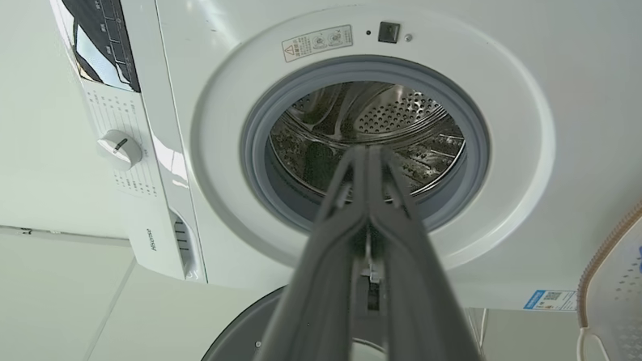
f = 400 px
How far is the surface at x=235, y=354 from where the picture was taken? In mm, please. No need to be exact.

about 641 mm

What's the 3D distance the machine at x=576, y=36 to the surface at x=432, y=11? In mm, please. No need to be exact.

about 156 mm

Which is further off, the surface at x=550, y=282 or the surface at x=197, y=23?

the surface at x=550, y=282

Has the machine at x=576, y=36 got more than 300 mm of space between it and the camera?

yep

Between the surface at x=550, y=282 and the surface at x=235, y=354, how far is it? In mm, please. No need to be exact.

about 531 mm

The surface at x=245, y=145 vs the surface at x=432, y=11: is the first one nearer the camera?

nope

Which is nearer to the camera, would you say: the surface at x=452, y=207 or the surface at x=580, y=118?

the surface at x=580, y=118

